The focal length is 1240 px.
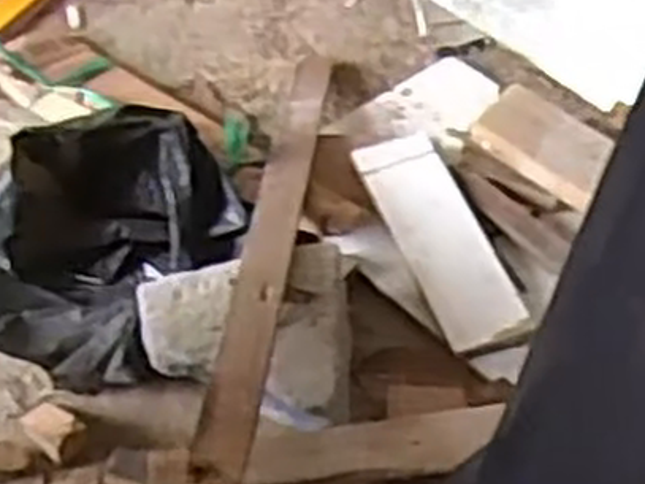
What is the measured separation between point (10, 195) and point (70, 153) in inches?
1.85

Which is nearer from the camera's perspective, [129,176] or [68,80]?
[129,176]

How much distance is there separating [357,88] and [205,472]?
45.9 centimetres

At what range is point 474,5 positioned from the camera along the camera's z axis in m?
0.998

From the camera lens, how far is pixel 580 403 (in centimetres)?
45.8

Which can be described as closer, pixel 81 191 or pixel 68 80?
pixel 81 191

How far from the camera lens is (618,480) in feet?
1.459

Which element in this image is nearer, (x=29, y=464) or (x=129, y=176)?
(x=29, y=464)

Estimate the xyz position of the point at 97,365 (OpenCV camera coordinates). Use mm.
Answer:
(-140, 77, 788)

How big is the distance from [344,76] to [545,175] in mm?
214

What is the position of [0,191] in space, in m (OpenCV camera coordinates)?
(-0.207, -0.033, 0.818)

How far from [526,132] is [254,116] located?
9.04 inches

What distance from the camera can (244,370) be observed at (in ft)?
2.222

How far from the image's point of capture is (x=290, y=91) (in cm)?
99.4

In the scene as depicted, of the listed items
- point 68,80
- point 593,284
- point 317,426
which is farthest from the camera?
point 68,80

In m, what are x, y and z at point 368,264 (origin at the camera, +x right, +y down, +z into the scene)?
(0.032, 0.015, 0.855)

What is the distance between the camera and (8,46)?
1.005 m

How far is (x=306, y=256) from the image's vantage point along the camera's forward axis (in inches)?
30.95

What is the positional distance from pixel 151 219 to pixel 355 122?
0.185 m

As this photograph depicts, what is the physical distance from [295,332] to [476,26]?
0.380 metres

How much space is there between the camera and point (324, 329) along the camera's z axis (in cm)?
74.7

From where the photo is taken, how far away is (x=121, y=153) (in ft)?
2.752

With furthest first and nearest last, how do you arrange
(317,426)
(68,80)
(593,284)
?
(68,80)
(317,426)
(593,284)
